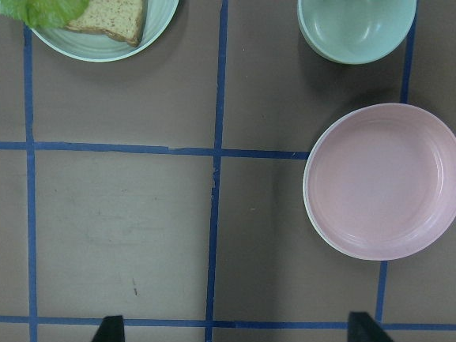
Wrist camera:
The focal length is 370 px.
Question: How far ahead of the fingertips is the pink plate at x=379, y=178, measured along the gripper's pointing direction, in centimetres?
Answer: The fingertips would draw even with the pink plate at x=379, y=178 after a forward move of 33.8 centimetres.

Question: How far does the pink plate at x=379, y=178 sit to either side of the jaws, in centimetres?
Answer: In the left-right direction, the pink plate at x=379, y=178 is displaced from the claw by 21.8 centimetres to the right.

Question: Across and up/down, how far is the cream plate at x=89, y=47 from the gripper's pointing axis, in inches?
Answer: The sideways and vertical offset from the gripper's axis to the cream plate at x=89, y=47 is 6.2 inches to the left and 7.9 inches up.

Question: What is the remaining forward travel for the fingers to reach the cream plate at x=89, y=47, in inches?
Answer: To be level with the cream plate at x=89, y=47, the gripper must still advance 12.4 inches.

